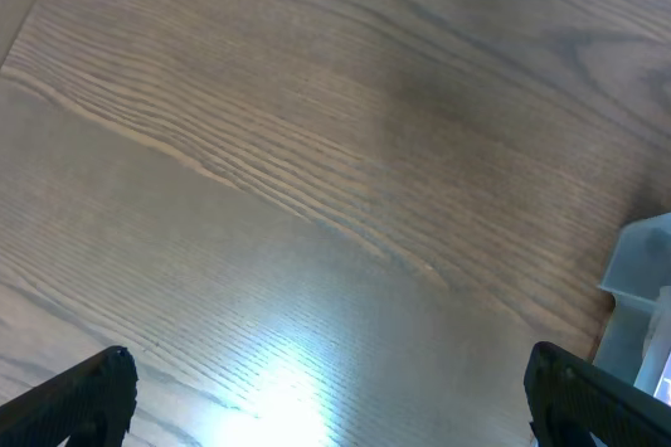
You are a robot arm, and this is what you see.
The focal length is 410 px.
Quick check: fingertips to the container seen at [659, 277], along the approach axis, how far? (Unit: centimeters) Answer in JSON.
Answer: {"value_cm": 17.4}
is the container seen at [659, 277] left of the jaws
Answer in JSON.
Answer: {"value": false}
